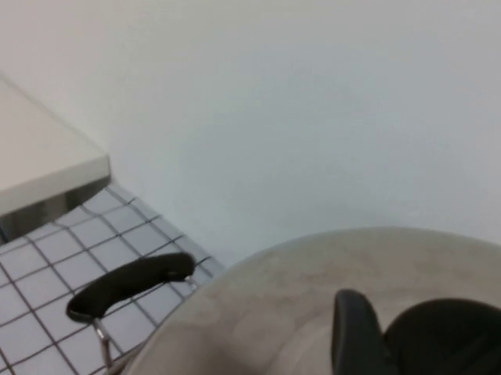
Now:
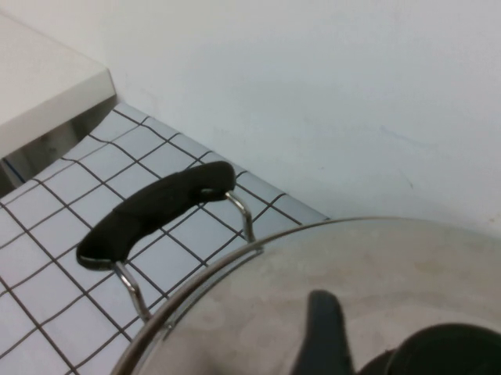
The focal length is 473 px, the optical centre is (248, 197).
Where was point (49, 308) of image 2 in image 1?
[20, 353]
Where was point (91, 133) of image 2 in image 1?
[82, 205]
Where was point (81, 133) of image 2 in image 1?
[71, 204]
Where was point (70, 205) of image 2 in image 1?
[53, 265]
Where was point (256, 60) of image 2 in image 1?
[229, 173]
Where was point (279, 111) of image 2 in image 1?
[241, 214]
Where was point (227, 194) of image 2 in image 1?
[186, 277]
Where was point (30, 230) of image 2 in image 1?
[15, 282]
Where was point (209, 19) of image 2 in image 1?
[198, 137]
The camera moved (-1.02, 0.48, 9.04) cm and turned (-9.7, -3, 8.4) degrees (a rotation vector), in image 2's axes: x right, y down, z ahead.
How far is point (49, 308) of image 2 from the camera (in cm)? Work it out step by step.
Same point in image 1: (20, 353)
Lens distortion: small
Corrected for the turn = (20, 353) rotated by (9.7, 3, -8.4) degrees = (77, 293)
Parallax in x = 77 - 49 = 28 px
Pixels from centre = 77 - 248 = -171 px
Depth = (focal length * move right - pixels from centre * move ahead) / parallax = (473 * (-1.02) - (-171) * 9.04) / 28 = (-482.46 - (-1545.84)) / 28 = 1063.38 / 28 = 38.0 cm
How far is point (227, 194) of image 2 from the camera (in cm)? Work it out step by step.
Same point in image 1: (186, 277)
Lens distortion: small
Corrected for the turn = (186, 277) rotated by (9.7, 3, -8.4) degrees = (218, 202)
Parallax in x = 218 - 227 = -9 px, too small to triangulate
Depth ≈ 23.7 cm
